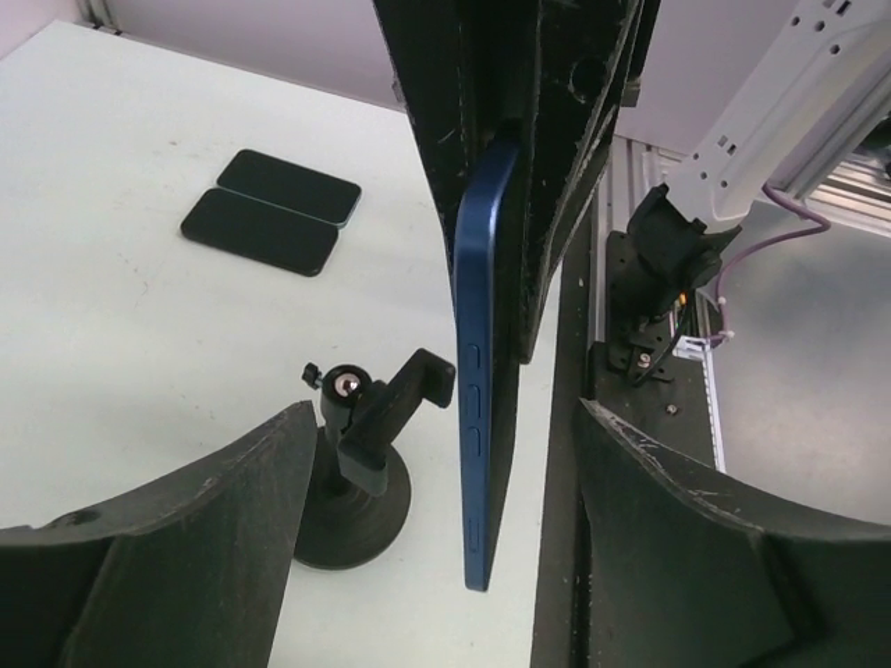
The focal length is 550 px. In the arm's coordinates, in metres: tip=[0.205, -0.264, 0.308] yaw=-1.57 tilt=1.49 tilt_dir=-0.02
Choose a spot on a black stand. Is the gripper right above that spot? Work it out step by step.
Black stand: pixel (372, 515)
Going straight down, the gripper lands at: (443, 402)
Offset right in the picture ≈ -0.012 m
Offset up in the picture ≈ 0.055 m (measured parallel to the ground, though from here the point appears below the landing spot)
Picture right, in the arm's axes = (cos(yaw), sin(yaw)) = (cos(-1.57), sin(-1.57)) = (0.001, -1.000)
Picture up, in the arm's axes = (-sin(yaw), cos(yaw)) = (1.000, 0.001)
Move = offset right × picture right + offset up × picture up = -0.012 × (0.001, -1.000) + 0.055 × (1.000, 0.001) = (0.055, 0.012) m
Target = tip + move = (0.205, -0.264) + (0.055, 0.012) = (0.260, -0.252) m
Distance to move = √(0.055² + 0.012²) = 0.056 m
Lined up (within 0.02 m)? 0.056 ≥ 0.02, so no
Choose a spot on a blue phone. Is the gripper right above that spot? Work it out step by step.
Blue phone: pixel (481, 202)
Going straight down, the gripper lands at: (443, 402)
Offset right in the picture ≈ 0.002 m
Offset up in the picture ≈ 0.029 m
Picture right, in the arm's axes = (cos(yaw), sin(yaw)) = (cos(-1.57), sin(-1.57)) = (0.001, -1.000)
Picture up, in the arm's axes = (-sin(yaw), cos(yaw)) = (1.000, 0.001)
Move = offset right × picture right + offset up × picture up = 0.002 × (0.001, -1.000) + 0.029 × (1.000, 0.001) = (0.029, -0.002) m
Target = tip + move = (0.205, -0.264) + (0.029, -0.002) = (0.234, -0.266) m
Distance to move = √(0.029² + (-0.002)²) = 0.029 m
Lined up (within 0.02 m)? 0.029 ≥ 0.02, so no
